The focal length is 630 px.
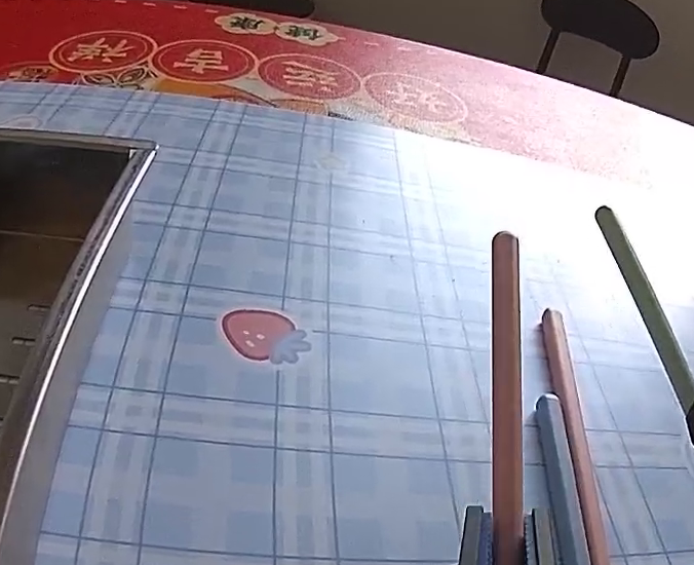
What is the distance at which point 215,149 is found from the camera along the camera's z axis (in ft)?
0.99

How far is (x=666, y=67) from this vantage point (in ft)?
4.01

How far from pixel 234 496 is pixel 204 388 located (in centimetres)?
3.9

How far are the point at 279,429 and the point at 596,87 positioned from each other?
1.25m

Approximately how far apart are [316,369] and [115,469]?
7.3 cm

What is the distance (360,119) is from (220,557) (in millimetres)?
277

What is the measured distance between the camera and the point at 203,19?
0.47 m

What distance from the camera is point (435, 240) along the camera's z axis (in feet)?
0.91

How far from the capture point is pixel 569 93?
52.1 centimetres

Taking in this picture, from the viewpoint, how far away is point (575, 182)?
0.36m

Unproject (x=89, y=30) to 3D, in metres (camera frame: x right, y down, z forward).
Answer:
(-0.198, -0.186, 0.416)

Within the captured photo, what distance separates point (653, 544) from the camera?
6.51 inches

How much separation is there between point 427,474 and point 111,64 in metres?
0.33

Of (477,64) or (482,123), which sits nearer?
(482,123)

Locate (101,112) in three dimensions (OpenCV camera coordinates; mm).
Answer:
(-135, -92, 314)

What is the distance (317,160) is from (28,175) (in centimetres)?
14.6

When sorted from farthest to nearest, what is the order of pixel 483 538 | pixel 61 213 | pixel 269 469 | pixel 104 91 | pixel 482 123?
pixel 482 123
pixel 104 91
pixel 61 213
pixel 269 469
pixel 483 538

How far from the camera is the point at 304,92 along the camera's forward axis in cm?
38.2

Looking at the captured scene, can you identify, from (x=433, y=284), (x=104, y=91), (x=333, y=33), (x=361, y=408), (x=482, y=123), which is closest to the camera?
(x=361, y=408)

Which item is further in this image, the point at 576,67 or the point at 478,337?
the point at 576,67

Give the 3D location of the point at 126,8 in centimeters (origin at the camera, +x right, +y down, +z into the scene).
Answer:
(-19.1, -22.4, 46.5)

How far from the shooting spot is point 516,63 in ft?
4.02

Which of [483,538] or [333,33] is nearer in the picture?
[483,538]
